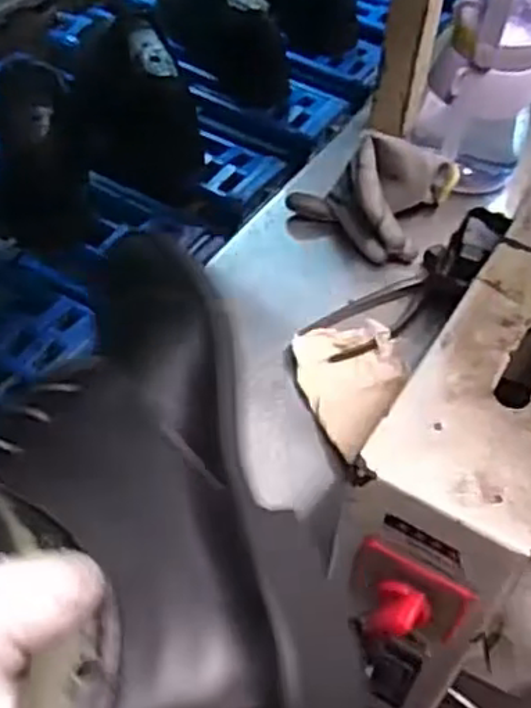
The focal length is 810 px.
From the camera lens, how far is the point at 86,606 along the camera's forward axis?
250 millimetres

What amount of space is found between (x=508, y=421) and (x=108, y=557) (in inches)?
9.37

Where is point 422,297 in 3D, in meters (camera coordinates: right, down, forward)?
(0.135, -0.048, 0.689)

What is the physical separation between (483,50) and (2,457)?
1.896ft

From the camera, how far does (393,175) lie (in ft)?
2.395

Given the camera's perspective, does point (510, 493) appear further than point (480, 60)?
No

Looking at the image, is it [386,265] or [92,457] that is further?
[386,265]

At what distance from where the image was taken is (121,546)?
0.269 m

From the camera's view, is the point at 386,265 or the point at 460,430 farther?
the point at 386,265

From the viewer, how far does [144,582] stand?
0.260 metres

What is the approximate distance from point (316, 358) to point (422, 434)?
23.1 centimetres

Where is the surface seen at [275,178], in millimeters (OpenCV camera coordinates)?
(11, -184, 849)

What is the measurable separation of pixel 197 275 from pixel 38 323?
0.355m

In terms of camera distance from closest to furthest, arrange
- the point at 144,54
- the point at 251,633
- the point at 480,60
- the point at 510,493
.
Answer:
the point at 251,633, the point at 510,493, the point at 480,60, the point at 144,54

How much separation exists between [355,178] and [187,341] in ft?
1.265

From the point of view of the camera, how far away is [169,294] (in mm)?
369

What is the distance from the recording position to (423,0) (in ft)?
2.463

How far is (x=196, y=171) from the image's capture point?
0.861 meters

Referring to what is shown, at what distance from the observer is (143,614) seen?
25.4cm

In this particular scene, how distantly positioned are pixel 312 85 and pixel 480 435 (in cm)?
68.0

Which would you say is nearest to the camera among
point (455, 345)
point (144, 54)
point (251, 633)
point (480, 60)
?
point (251, 633)

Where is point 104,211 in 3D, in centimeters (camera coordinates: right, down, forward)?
(-15.6, -13.9, 79.5)

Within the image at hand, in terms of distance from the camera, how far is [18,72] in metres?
0.806
